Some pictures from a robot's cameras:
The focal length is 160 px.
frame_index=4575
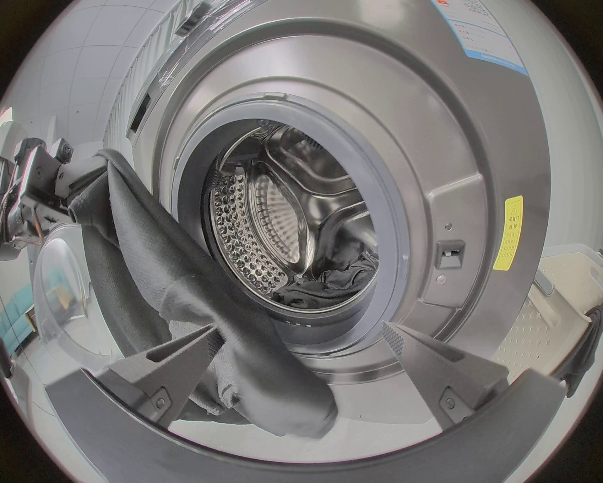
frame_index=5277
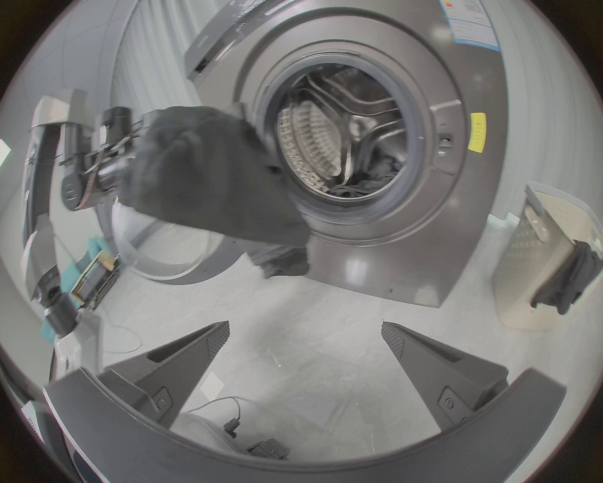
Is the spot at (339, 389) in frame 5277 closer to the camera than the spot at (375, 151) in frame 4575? no
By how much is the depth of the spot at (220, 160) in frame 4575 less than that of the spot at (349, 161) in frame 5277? 30.6 centimetres
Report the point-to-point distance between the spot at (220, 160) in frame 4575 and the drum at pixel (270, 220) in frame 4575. 29.6 centimetres
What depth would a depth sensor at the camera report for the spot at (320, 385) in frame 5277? 35.1 centimetres
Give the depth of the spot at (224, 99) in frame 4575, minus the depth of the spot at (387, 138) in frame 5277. -29.7 centimetres
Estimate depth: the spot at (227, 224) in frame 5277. 12.1 centimetres
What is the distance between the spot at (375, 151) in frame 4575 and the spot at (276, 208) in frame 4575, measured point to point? 41.1 centimetres
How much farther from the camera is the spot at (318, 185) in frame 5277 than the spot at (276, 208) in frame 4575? 12.1 centimetres
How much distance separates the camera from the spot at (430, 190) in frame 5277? 21.7 centimetres
